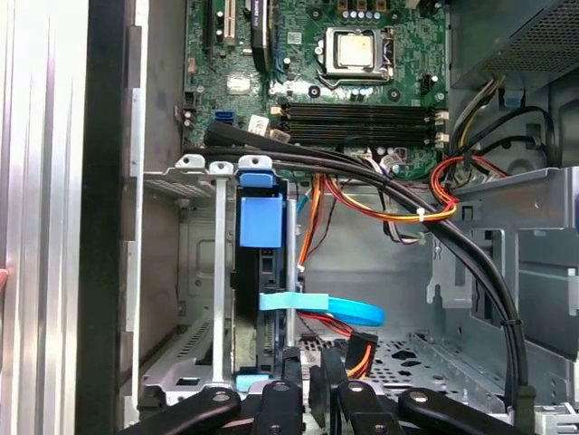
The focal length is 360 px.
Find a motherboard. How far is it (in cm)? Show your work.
Position in the image: (336, 74)
Endpoints: (185, 90), (445, 90)
Apparent size = 445 - 185 = 260 px
True size ≈ 24.4 cm
Distance = focal length × true size / apparent size = 360 × 24.4 / 260 = 33.8 cm
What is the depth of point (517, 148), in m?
0.34
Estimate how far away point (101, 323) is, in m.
0.17
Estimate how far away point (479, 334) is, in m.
0.28
